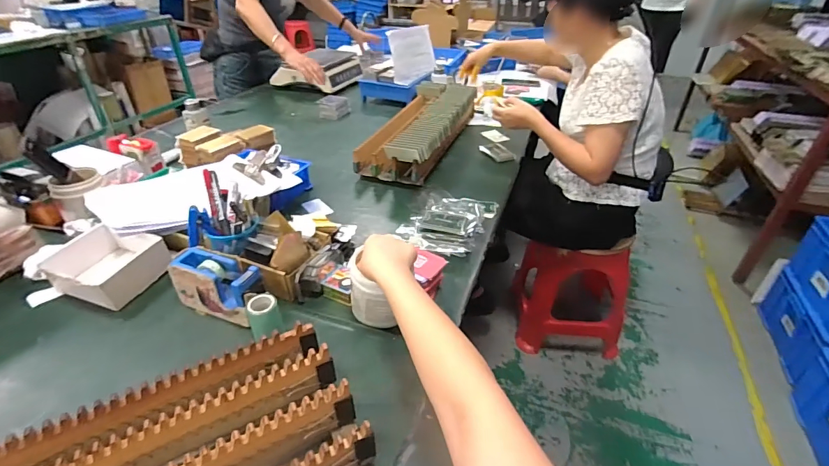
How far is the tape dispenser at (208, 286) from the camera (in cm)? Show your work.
Opposite edges: (169, 264), (254, 294)
Actual size ≈ 13.5 cm
Size in pixels = √((254 − 169)² + (294 − 264)²) = 90 px
Focal length ≈ 410 px
Depth = focal length × actual size / size in pixels = 410 × 13.5 / 90 = 61.5 cm
